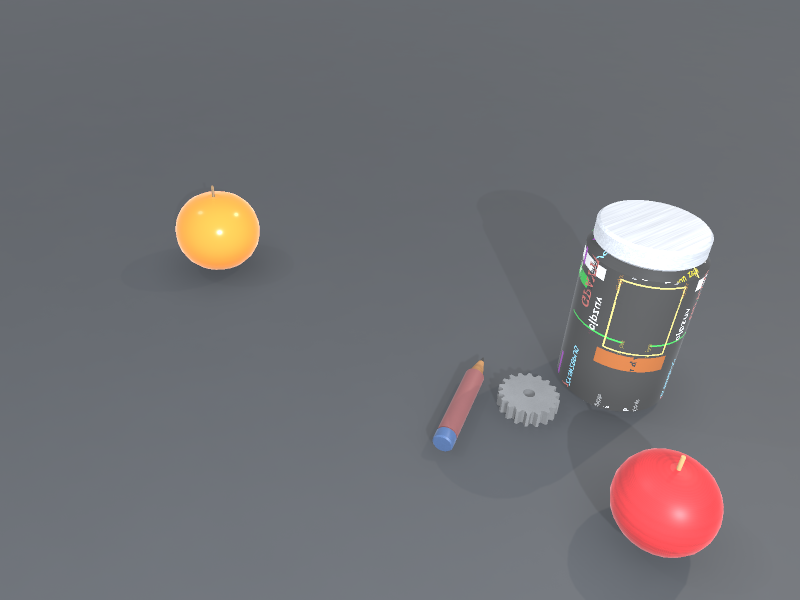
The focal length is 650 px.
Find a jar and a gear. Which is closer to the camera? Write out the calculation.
Jar: pixel (633, 303), depth: about 42.3 cm
Gear: pixel (528, 399), depth: about 47.2 cm
Depths: 42.3 < 47.2
Answer: jar
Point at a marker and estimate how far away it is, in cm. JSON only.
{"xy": [459, 408], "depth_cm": 45.9}
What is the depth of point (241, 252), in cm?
59.4
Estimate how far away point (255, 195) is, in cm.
75.2
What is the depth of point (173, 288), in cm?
59.2
